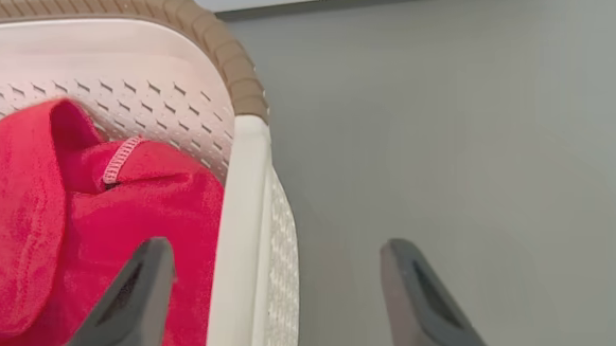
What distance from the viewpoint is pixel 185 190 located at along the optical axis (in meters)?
0.225

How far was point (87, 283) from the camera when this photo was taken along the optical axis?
0.713ft

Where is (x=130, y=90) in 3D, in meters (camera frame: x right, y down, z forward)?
(-0.074, -0.034, 0.213)

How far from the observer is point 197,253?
0.219 metres

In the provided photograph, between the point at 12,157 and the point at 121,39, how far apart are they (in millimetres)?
87

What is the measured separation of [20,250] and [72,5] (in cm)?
10.9

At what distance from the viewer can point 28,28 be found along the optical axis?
185 millimetres

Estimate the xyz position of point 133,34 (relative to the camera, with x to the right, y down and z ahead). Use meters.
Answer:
(-0.062, -0.049, 0.179)

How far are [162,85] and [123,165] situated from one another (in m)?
0.045

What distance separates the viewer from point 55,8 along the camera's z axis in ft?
0.582

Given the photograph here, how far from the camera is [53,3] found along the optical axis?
17.5 cm

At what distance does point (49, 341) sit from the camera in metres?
0.208

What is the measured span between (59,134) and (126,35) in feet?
0.234

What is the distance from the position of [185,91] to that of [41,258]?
0.311 ft

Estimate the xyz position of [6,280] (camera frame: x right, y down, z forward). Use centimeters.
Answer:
(-12.7, 4.6, 21.1)

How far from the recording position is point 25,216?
0.721 ft

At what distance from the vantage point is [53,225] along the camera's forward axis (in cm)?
21.8
